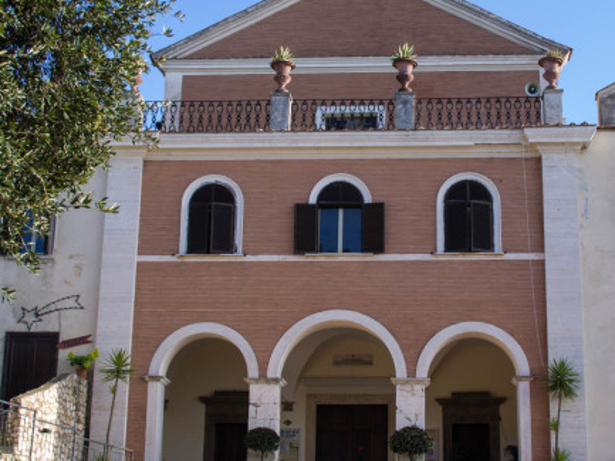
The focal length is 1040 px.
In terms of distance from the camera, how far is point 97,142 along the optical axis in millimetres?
12457

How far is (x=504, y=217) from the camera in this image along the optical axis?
66.3ft

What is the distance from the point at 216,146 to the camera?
20967 mm

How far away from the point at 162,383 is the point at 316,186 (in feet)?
15.8

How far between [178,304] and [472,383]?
21.1 ft

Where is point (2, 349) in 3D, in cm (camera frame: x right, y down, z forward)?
(-588, 231, 2068)

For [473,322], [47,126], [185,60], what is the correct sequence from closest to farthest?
[47,126]
[473,322]
[185,60]

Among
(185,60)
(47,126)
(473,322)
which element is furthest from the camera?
(185,60)

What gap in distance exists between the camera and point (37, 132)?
11.3 metres

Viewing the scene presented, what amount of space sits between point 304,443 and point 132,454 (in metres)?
3.84

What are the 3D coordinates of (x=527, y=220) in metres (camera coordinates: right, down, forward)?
(4.32, -0.19, 20.17)

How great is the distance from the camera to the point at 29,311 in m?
20.8

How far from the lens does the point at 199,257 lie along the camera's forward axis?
20565mm

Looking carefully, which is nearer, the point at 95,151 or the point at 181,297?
the point at 95,151

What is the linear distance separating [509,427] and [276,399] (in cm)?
522

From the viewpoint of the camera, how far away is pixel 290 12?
2354 cm

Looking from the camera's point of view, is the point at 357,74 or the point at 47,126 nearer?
the point at 47,126

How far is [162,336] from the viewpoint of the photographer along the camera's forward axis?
66.8 ft

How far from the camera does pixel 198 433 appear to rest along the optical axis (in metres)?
21.9

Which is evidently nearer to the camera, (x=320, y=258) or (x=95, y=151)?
(x=95, y=151)

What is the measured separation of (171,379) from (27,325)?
2.98 metres

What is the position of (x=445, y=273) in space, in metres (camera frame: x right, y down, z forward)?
(2.66, 0.82, 19.98)

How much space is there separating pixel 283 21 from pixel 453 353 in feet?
27.3
